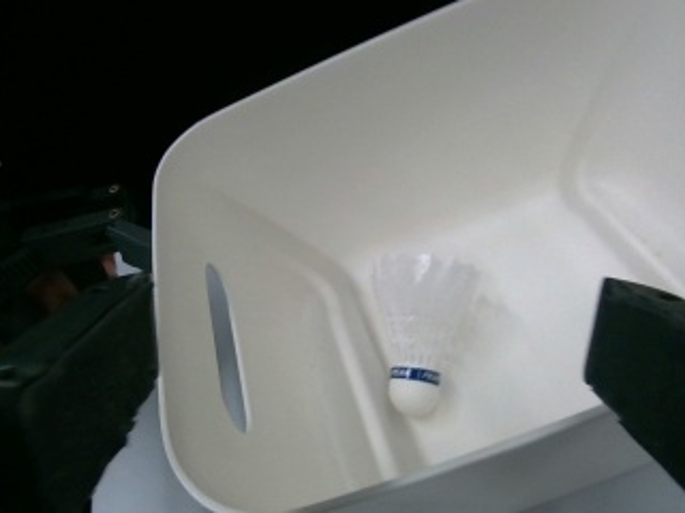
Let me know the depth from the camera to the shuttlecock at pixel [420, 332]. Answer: 26.7 cm.
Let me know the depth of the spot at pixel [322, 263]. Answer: 30.6 cm.
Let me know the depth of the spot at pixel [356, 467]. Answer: 24.4 cm.
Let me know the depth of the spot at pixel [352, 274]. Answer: 31.5 cm.
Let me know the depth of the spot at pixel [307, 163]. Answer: 25.3 cm.
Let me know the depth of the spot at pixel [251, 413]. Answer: 18.8 cm.
